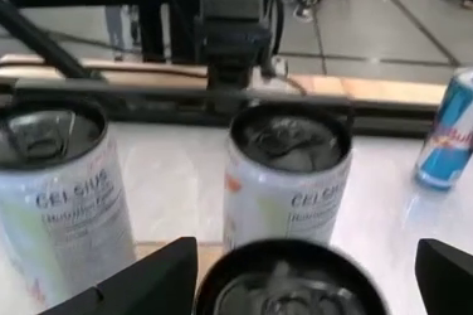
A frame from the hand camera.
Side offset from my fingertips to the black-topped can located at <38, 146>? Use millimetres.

Something like 104 millimetres left.

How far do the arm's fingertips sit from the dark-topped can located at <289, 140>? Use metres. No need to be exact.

About 0.08 metres.

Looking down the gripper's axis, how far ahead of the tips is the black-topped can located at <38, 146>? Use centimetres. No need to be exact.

6 centimetres ahead.

